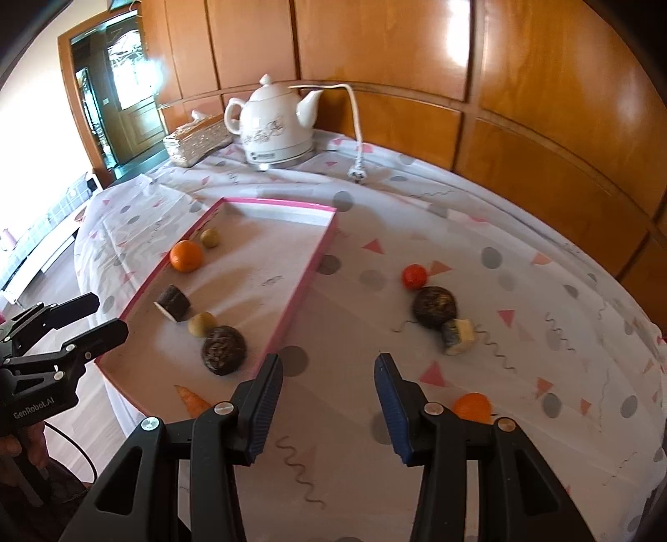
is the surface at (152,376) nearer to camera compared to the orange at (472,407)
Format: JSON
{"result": false}

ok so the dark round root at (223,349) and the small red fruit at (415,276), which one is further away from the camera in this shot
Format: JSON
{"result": "small red fruit"}

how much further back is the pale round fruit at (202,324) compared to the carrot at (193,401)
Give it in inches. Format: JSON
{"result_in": 1.7}

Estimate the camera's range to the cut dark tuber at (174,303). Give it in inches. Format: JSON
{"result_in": 9.1}

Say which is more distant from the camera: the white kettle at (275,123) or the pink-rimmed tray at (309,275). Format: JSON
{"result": "white kettle"}

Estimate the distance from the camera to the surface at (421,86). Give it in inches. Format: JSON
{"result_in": 12.1}

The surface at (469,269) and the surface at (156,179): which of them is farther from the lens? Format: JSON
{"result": "surface at (156,179)"}

